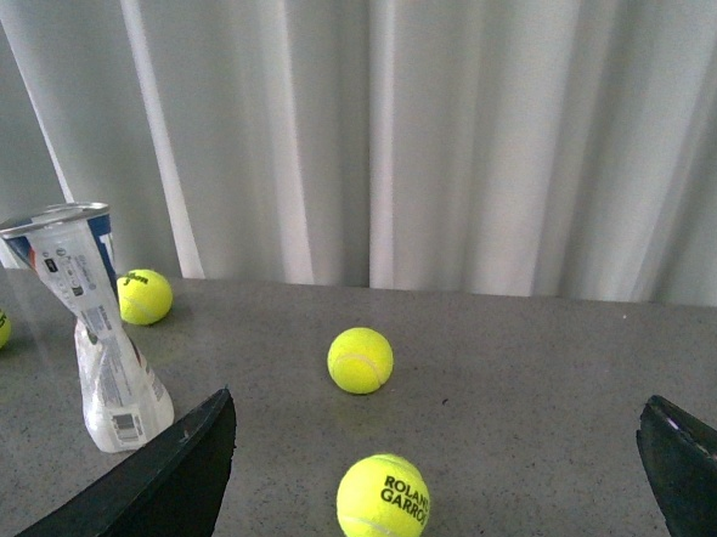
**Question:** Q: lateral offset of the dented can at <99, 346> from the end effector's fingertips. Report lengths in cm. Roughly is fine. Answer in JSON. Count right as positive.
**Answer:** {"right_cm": -22}

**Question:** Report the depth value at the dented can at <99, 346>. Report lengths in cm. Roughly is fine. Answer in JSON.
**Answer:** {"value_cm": 36}

